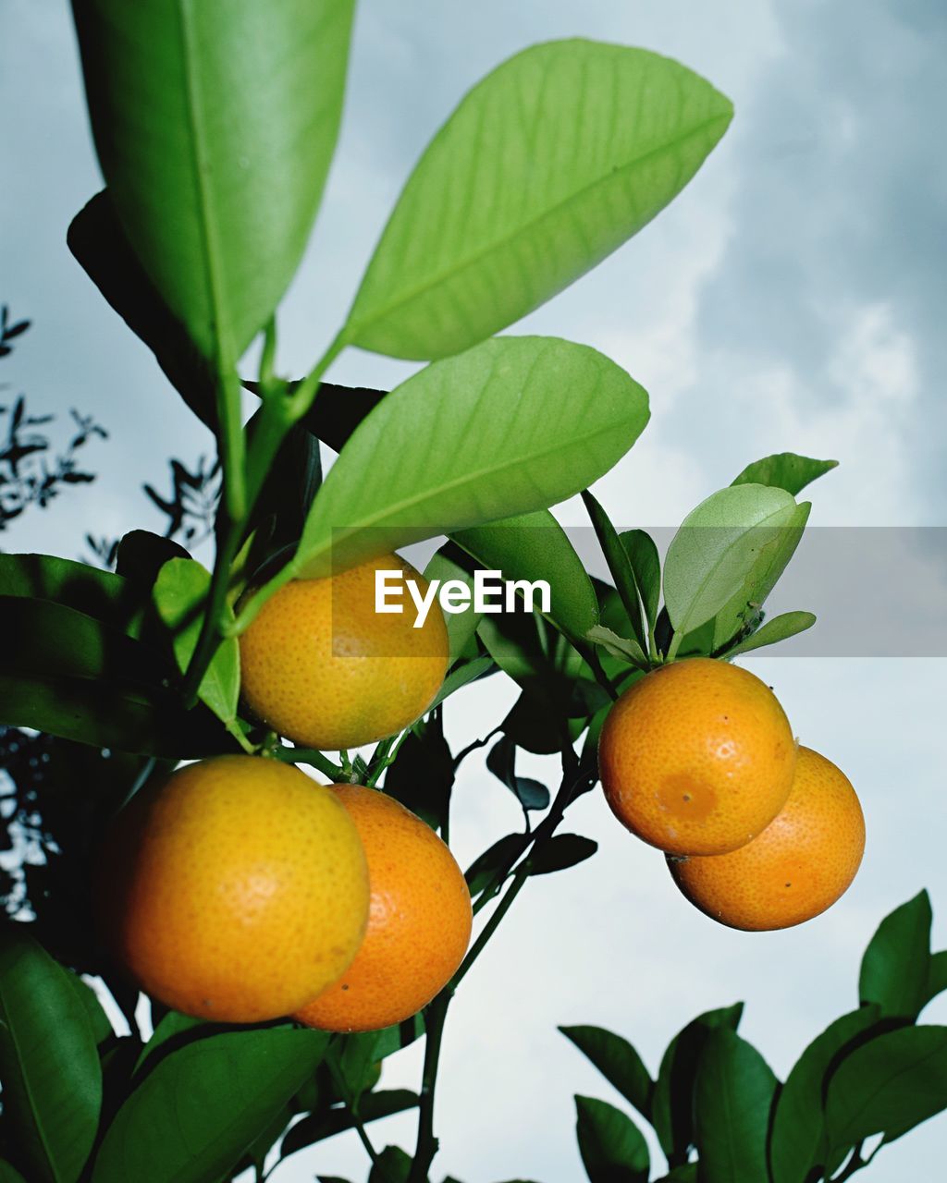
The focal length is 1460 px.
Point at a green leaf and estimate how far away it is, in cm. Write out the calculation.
Location: (533, 193)
Edges: (351, 342), (685, 68)
Apparent size = √((685 − 351)² + (342 − 68)²) = 432 px
Physical size ≈ 6.9 cm
Distance from the camera = focal length × physical size / apparent size = 1460 × 6.9 / 432 = 23.3 cm
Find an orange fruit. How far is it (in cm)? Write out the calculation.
Location: (235, 888)
Edges: (100, 903), (367, 877)
Apparent size = √((367 − 100)² + (903 − 877)²) = 268 px
Physical size ≈ 4.4 cm
Distance from the camera = focal length × physical size / apparent size = 1460 × 4.4 / 268 = 24.0 cm
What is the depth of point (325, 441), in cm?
33.1
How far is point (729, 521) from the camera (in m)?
0.336
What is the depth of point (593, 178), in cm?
23.9
